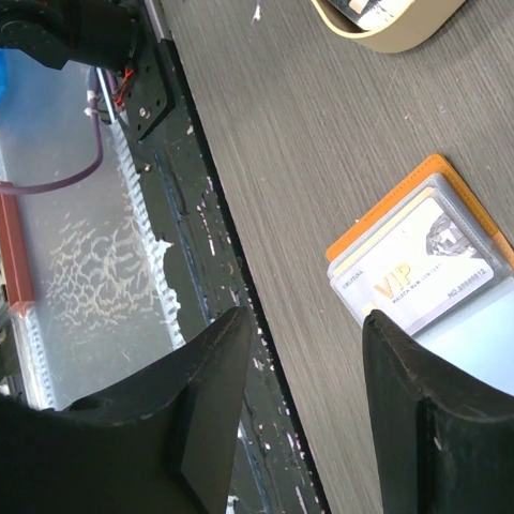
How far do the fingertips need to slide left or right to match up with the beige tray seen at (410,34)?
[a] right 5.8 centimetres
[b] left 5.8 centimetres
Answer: a
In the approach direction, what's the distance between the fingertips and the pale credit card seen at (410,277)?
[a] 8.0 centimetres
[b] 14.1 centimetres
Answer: a
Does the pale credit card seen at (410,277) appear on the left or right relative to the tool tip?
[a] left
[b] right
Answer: b
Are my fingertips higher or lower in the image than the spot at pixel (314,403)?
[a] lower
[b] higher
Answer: b
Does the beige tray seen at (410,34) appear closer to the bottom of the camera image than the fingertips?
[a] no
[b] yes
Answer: a
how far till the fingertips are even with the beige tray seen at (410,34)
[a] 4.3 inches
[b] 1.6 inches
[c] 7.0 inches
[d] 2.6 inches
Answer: c
